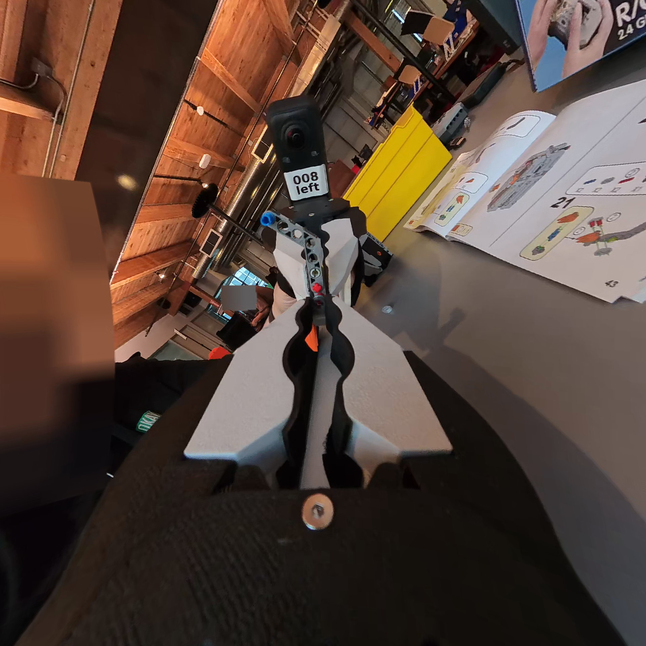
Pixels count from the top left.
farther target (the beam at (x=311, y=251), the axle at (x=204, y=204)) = axle
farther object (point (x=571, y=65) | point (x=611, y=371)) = point (x=571, y=65)
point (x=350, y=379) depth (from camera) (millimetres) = 84
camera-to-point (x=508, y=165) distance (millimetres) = 245
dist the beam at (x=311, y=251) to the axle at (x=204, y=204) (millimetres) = 3184
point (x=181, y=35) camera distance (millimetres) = 2246
